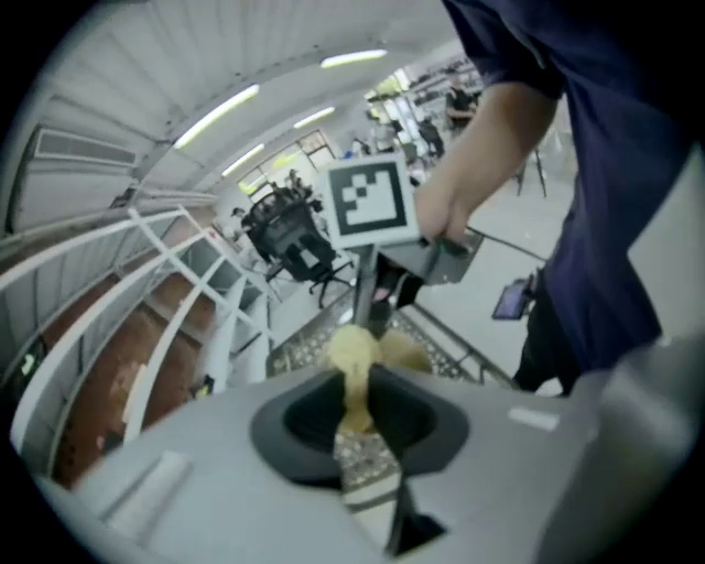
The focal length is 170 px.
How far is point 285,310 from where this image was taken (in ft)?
6.521

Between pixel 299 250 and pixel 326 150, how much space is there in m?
5.118

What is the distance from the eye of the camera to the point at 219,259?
174.6 centimetres

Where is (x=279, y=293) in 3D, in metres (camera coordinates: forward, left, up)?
(2.379, 1.139, -0.191)

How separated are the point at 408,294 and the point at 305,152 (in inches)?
234.88

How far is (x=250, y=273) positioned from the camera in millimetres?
2254

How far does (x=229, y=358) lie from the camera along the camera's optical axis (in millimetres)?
1514

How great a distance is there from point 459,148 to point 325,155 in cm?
601.9

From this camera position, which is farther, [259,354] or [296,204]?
[259,354]

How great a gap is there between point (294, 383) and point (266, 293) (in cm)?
260.7

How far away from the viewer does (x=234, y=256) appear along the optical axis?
2186 millimetres

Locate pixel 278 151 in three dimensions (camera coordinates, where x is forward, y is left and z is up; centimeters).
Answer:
(397.8, 229.5, 390.9)

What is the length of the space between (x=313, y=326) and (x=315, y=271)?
84.2cm

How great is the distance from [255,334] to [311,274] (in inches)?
41.13

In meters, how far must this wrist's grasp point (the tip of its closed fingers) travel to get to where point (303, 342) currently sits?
0.558

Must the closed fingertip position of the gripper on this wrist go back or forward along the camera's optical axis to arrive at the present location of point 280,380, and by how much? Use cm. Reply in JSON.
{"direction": "back", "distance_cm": 3.6}

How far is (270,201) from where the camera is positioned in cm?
104.9

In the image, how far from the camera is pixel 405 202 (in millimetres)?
109

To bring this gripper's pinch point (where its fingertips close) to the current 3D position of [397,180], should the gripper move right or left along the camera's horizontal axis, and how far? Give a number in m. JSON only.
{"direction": "right", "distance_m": 0.023}

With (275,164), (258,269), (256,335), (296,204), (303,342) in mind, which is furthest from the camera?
(275,164)

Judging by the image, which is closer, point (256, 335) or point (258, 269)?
point (256, 335)

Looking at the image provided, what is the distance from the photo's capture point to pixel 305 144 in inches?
163.98

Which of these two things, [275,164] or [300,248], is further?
[275,164]

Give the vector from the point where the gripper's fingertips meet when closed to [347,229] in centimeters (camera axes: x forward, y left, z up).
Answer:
(0.5, 1.3, 9.0)

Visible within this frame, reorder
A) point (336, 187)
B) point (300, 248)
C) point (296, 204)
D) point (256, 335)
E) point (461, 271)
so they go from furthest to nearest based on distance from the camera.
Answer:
point (256, 335) > point (300, 248) > point (296, 204) > point (461, 271) > point (336, 187)

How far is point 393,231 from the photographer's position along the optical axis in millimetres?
114

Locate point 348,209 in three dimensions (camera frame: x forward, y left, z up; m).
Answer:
(0.111, 0.004, 0.050)
